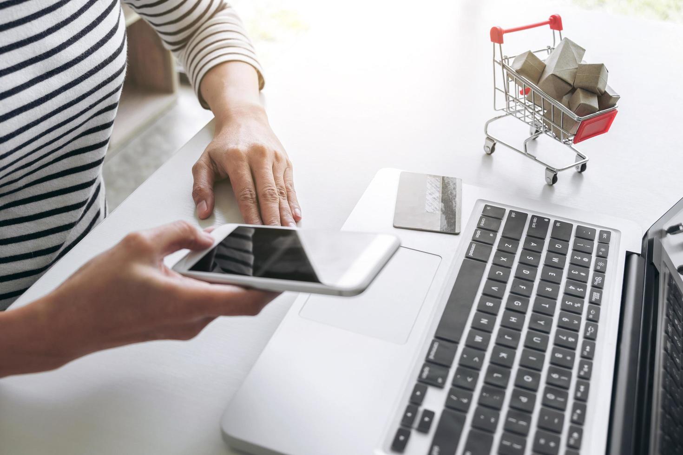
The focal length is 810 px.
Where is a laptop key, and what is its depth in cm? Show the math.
Position in the image: (460, 301)
Edge pixels: (446, 340), (476, 260)
Span in the image = sqrt((476 - 446)^2 + (340 - 260)^2) = 85 px
True span ≈ 6.0 cm
Depth = focal length * true span / span in the image = 810 * 6.0 / 85 = 57.2 cm
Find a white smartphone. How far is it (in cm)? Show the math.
Position in the image: (292, 259)
Edge pixels: (181, 259), (390, 257)
Span in the image = sqrt((390 - 181)^2 + (259 - 257)^2) = 209 px
True span ≈ 13.6 cm
Depth = focal length * true span / span in the image = 810 * 13.6 / 209 = 52.7 cm
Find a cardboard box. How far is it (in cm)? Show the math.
Position in the image: (561, 69)
Edge pixels: (550, 95), (573, 42)
Span in the image = sqrt((573 - 550)^2 + (95 - 42)^2) = 58 px
True span ≈ 4.9 cm
Depth = focal length * true span / span in the image = 810 * 4.9 / 58 = 68.4 cm
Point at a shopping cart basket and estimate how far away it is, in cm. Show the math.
Position in the image: (540, 106)
Edge pixels: (492, 28), (582, 171)
Span in the image = sqrt((582 - 492)^2 + (171 - 28)^2) = 169 px
True span ≈ 14.7 cm
Depth = focal length * true span / span in the image = 810 * 14.7 / 169 = 70.5 cm
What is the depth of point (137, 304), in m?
0.50
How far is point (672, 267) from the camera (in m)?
0.58
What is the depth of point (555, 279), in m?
0.59
